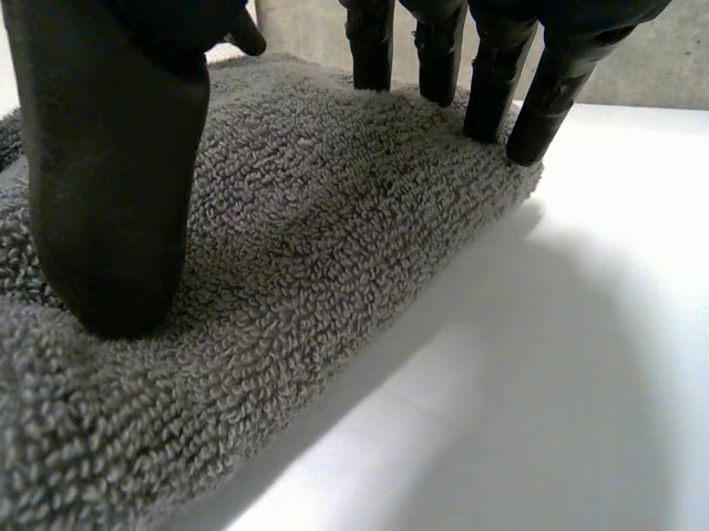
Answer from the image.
[request] the depth at the point at [650, 105]? A rough figure will do.
[reply] 0.49 metres.
[request] depth of the point at [628, 38]
A rough figure will do.
[reply] 0.48 metres.
[request] Work out how far the point at [328, 47] is from the camera's viewpoint. A rough figure will do.
[reply] 0.75 metres.
[request] Range to the point at [339, 22]? A rough figure will do.
[reply] 0.72 metres.
